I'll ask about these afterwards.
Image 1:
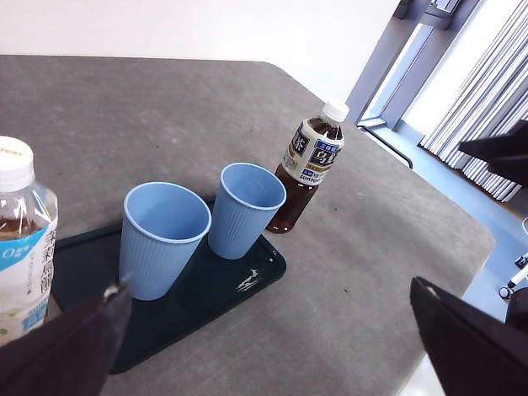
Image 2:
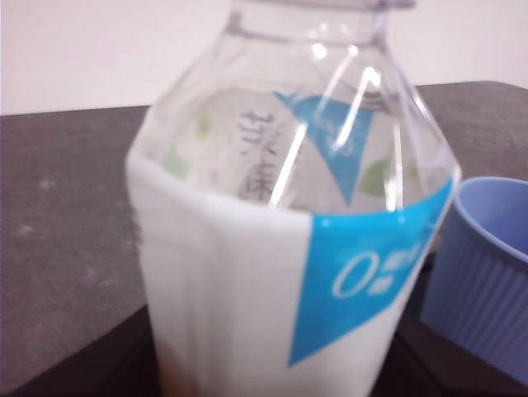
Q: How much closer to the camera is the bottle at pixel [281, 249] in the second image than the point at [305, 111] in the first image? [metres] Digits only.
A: 0.940
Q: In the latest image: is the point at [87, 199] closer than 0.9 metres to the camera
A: yep
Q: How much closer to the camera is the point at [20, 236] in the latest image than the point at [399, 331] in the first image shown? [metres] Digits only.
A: 0.226
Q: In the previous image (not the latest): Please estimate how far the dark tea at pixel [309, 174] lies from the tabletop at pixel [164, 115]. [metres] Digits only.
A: 0.343
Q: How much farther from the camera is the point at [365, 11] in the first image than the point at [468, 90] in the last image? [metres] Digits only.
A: 0.551
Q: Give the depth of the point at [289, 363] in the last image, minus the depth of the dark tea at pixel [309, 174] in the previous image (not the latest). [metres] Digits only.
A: -0.454
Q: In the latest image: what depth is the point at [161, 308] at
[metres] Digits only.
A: 0.074
